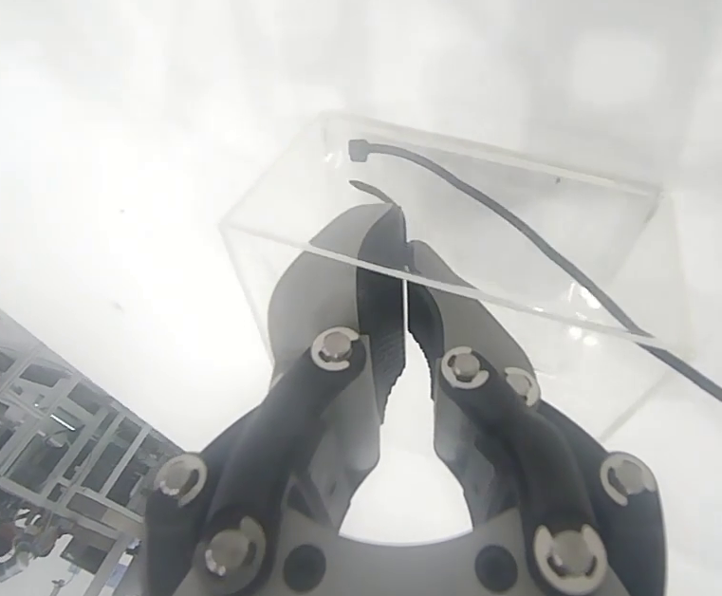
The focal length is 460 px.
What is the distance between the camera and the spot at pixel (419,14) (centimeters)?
9.0 cm
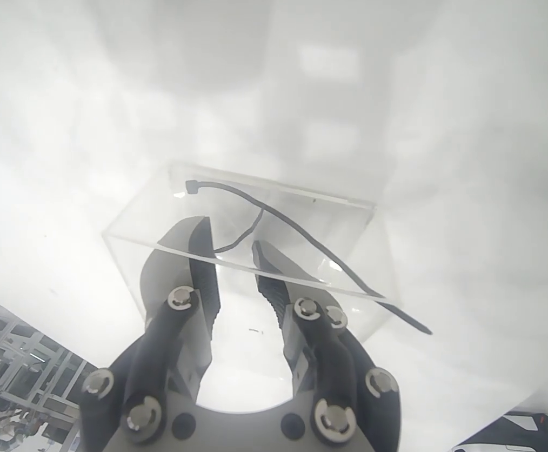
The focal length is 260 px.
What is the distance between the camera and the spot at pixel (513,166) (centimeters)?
8.7 cm
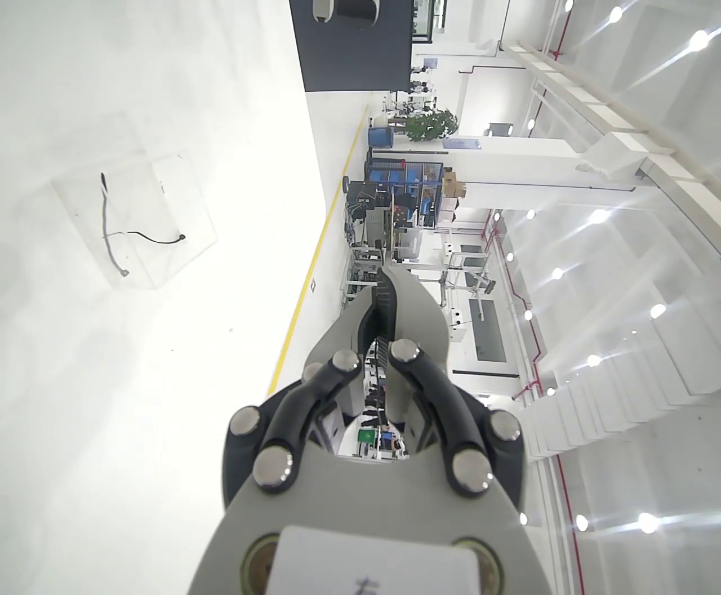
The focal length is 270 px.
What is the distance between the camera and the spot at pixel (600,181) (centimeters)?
413.7 cm
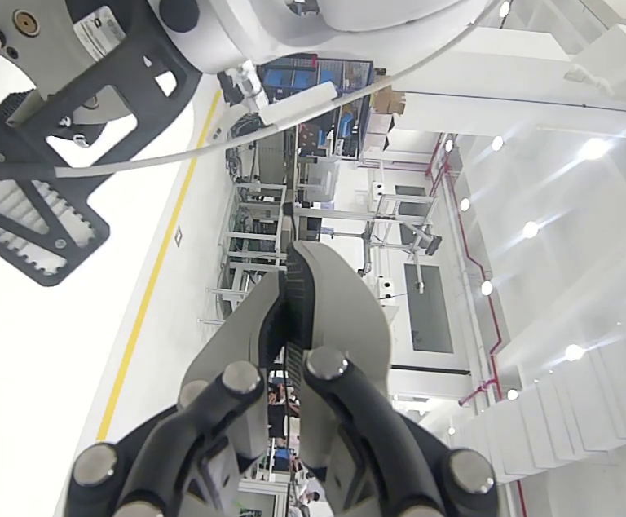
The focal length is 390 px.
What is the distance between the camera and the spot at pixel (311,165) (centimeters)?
447.8 cm
